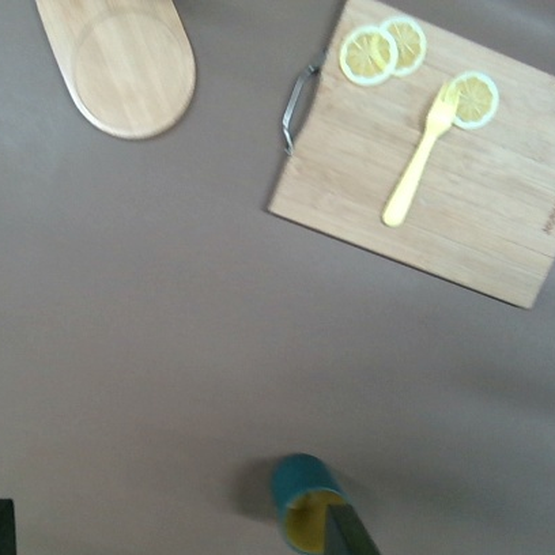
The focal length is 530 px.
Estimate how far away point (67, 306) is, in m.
0.609
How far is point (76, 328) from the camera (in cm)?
61.4
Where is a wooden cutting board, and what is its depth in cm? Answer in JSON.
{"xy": [503, 187], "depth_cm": 58.4}
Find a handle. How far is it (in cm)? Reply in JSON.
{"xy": [397, 207], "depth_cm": 57.8}
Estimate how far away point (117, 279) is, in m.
0.605
